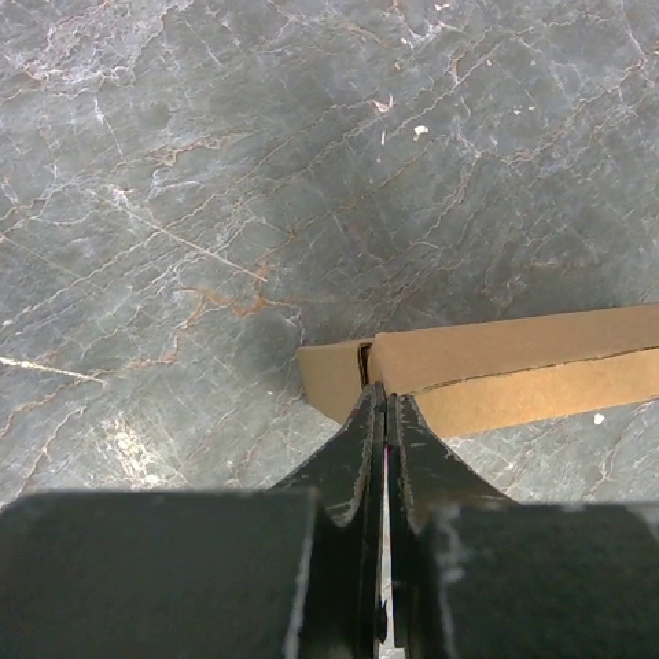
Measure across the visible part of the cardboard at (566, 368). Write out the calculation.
Real size ≈ 3.0 cm
Opposite edges: (560, 315), (571, 412)
Apparent size = √((571 - 560)² + (412 - 315)²) = 98 px
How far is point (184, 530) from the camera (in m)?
0.032
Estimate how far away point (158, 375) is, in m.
0.258
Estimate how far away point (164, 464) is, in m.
0.257
